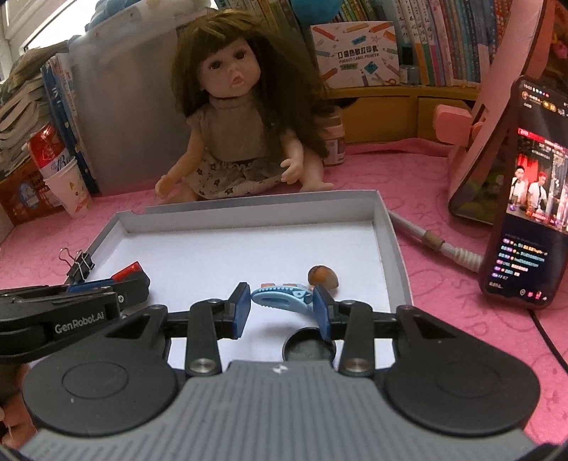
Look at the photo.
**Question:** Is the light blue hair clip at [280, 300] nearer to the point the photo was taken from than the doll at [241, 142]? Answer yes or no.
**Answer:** Yes.

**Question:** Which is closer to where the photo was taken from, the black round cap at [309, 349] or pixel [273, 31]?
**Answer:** The black round cap at [309, 349].

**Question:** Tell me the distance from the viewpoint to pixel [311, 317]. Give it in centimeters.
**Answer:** The depth is 18.1 cm.

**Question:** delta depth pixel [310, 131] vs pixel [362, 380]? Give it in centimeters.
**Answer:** Depth difference is 23.9 cm.

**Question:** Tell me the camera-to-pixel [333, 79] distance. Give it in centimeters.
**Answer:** 31.9 cm, roughly.

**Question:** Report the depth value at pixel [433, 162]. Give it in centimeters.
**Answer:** 31.0 cm, roughly.

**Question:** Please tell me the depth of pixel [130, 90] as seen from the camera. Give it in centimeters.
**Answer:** That's 33.5 cm.

